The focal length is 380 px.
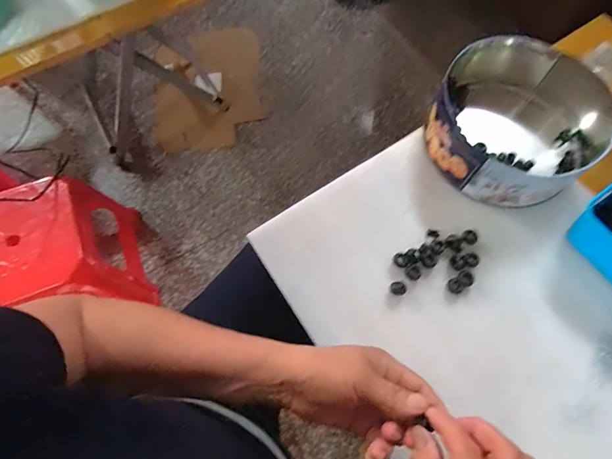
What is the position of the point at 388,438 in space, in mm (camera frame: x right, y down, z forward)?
(64, 162, 291)

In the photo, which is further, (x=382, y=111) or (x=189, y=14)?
(x=189, y=14)

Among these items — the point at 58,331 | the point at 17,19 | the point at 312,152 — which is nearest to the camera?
the point at 58,331

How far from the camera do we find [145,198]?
1.093 m

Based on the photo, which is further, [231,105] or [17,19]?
[231,105]

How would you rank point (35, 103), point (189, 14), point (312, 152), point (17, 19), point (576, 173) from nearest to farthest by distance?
point (576, 173) < point (17, 19) < point (312, 152) < point (35, 103) < point (189, 14)

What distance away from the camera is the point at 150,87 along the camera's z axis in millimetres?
1278

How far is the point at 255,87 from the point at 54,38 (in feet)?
2.191

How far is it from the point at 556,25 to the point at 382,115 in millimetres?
508

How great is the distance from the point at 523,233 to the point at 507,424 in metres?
0.206

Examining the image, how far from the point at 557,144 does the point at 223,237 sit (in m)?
0.781

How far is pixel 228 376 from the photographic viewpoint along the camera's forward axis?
322 millimetres

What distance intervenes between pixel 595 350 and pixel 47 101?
1553 millimetres

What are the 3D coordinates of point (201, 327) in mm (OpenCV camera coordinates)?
(-99, 92, 353)

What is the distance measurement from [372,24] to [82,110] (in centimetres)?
104.7

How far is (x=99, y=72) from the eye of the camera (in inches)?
50.58

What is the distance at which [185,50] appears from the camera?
139.5cm

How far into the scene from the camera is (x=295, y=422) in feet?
2.732

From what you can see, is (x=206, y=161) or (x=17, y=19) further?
(x=206, y=161)

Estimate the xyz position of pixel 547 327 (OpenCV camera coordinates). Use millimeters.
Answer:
(257, 105, 400)

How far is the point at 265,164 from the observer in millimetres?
1098

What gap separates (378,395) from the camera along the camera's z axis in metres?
0.294

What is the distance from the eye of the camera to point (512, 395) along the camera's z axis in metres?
0.383
